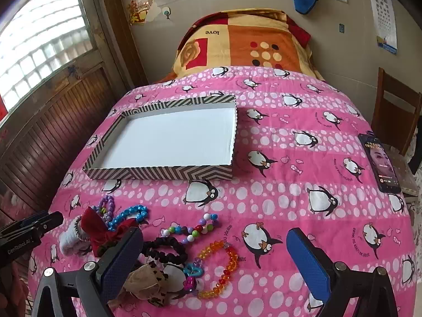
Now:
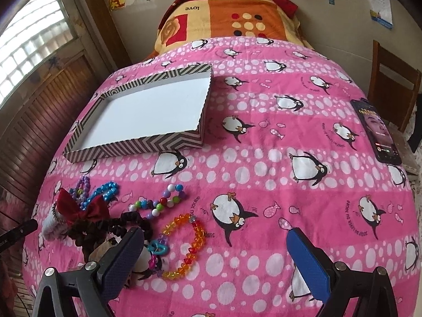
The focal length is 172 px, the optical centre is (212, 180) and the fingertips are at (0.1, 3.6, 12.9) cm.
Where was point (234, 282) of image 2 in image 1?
[263, 298]
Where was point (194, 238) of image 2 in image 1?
[229, 261]
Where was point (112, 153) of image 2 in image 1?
[140, 176]
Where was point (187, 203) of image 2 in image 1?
[220, 230]
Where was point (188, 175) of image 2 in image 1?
[220, 205]
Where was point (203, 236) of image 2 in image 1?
[236, 260]
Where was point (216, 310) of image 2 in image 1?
out of view
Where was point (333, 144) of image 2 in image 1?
[343, 179]
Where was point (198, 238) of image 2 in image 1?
[232, 262]
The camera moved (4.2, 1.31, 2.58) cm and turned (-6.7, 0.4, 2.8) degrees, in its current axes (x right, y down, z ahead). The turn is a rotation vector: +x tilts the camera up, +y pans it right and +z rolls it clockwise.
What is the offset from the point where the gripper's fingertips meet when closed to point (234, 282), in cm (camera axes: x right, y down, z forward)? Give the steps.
Same point in image 1: (263, 298)
Lens distortion: too large to triangulate
Depth ≈ 14.8 cm
Right of the camera ≈ 2.2 cm
Down from the camera ≈ 10.1 cm
Offset = (right, down, depth) - fingertips = (2.2, 10.1, 14.8) - (0.1, 3.6, 12.9) = (2.1, 6.5, 1.9) cm
If I closed now, would that point be between the fingertips? no
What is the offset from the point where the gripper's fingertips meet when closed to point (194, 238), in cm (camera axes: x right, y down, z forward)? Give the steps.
Same point in image 1: (229, 261)
Lens distortion: too large to triangulate
Depth ≈ 17.8 cm
Right of the camera ≈ -1.9 cm
Down from the camera ≈ 6.3 cm
Offset = (right, down, depth) - fingertips = (-1.9, 6.3, 17.8) - (0.1, 3.6, 12.9) = (-2.0, 2.7, 4.9) cm
If I closed now, would that point be between the fingertips? no
